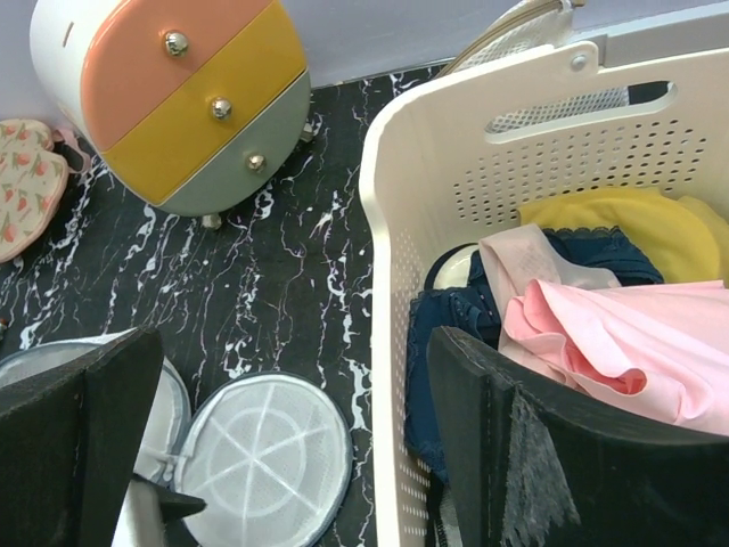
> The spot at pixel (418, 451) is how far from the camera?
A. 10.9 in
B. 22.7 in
A
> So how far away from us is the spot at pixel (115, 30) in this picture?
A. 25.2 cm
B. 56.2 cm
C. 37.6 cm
C
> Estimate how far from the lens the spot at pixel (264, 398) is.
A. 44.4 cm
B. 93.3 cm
A
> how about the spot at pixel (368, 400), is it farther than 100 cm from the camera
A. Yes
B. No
B
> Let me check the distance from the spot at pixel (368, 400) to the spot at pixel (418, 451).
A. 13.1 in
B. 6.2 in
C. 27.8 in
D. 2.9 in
B
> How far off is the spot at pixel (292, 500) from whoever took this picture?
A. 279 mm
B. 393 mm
B
